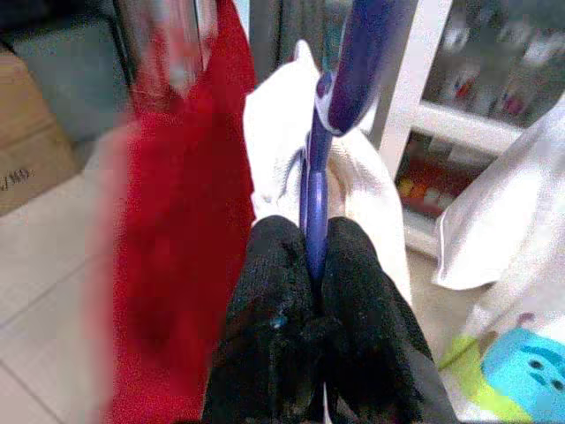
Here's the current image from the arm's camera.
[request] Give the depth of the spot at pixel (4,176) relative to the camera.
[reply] Roughly 110.0 centimetres.
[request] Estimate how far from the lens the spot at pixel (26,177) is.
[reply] I'd estimate 115.4 centimetres.
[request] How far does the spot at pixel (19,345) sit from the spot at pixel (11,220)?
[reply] Just about 43.9 centimetres.
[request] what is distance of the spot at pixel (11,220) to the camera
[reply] Around 110.5 centimetres.
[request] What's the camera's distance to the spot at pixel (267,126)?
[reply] Around 12.1 centimetres.
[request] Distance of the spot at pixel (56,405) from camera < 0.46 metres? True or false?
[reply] false
